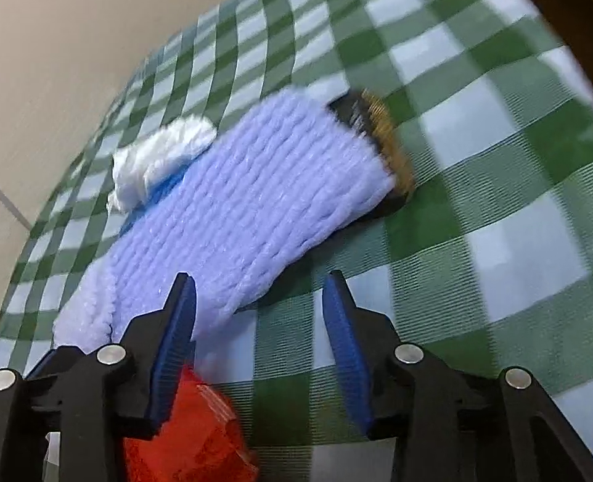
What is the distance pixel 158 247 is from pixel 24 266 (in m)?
0.250

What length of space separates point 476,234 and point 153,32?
70.0cm

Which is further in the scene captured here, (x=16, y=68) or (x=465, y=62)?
(x=16, y=68)

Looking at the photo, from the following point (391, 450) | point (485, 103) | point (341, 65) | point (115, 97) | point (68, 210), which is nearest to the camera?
point (391, 450)

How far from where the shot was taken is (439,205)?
0.403ft

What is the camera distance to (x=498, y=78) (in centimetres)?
12.4

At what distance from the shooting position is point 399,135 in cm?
14.6

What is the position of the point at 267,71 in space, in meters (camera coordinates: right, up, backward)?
(-0.019, 0.117, -0.246)

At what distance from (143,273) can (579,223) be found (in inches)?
6.42

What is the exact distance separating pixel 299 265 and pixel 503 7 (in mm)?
155

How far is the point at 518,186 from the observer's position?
0.344ft

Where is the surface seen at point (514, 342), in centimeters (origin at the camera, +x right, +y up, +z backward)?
(5.9, -2.8, -8.7)

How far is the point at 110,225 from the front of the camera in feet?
0.871

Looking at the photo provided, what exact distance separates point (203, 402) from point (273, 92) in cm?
18.0

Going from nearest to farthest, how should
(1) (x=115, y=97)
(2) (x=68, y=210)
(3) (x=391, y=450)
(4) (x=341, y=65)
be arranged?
(3) (x=391, y=450)
(4) (x=341, y=65)
(2) (x=68, y=210)
(1) (x=115, y=97)

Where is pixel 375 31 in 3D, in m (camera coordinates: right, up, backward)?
(0.047, 0.115, -0.187)

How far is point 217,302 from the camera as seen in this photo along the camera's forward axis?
13.6 cm

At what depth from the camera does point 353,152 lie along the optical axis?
0.131 m

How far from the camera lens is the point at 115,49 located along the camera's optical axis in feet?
1.668

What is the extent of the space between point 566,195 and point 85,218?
0.329 meters

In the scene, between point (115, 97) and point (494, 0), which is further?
point (115, 97)

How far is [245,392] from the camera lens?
0.439 feet

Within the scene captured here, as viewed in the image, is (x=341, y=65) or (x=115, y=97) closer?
(x=341, y=65)
